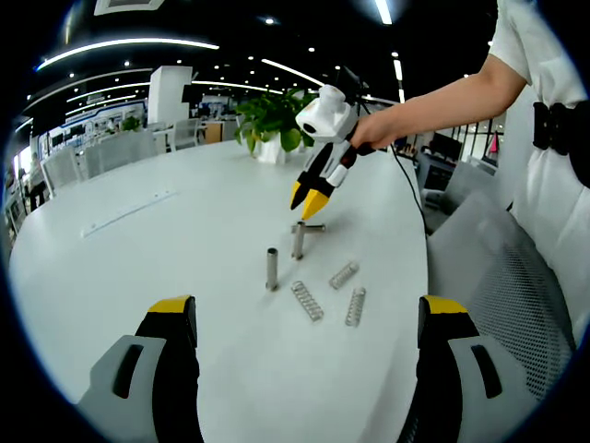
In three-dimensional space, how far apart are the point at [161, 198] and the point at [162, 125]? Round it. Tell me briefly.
396 centimetres
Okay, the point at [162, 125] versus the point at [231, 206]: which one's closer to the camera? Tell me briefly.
The point at [231, 206], it seems.
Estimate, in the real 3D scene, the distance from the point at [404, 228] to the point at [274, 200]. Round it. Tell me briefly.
Around 30 centimetres.
